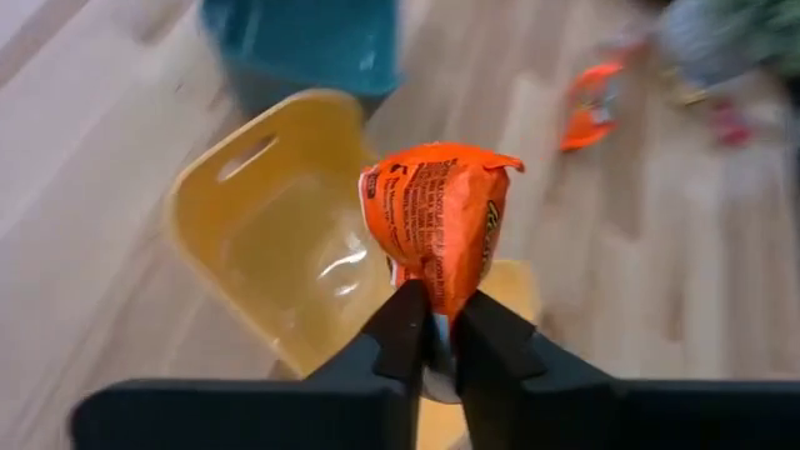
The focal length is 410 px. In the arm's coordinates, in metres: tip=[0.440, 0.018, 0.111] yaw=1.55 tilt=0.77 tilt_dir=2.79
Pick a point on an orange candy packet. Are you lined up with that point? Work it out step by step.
Orange candy packet: at (436, 224)
Spot straight below the gripper: (439, 299)
Gap right in the image ≈ -0.010 m
Gap up in the image ≈ 0.012 m
Image right, in the arm's axes = (cos(yaw), sin(yaw)) = (cos(1.55), sin(1.55)) = (0.021, 1.000)
Image up, in the arm's axes = (-sin(yaw), cos(yaw)) = (-1.000, 0.021)
Move = gap right * image right + gap up * image up = -0.010 * (0.021, 1.000) + 0.012 * (-1.000, 0.021) = (-0.012, -0.010) m
Target = tip + move = (0.440, 0.018) + (-0.012, -0.010) = (0.428, 0.008) m
Distance to move = sqrt((-0.012)^2 + (-0.010)^2) = 0.016 m
Lined up (within 0.02 m)? 0.016 < 0.02, so yes
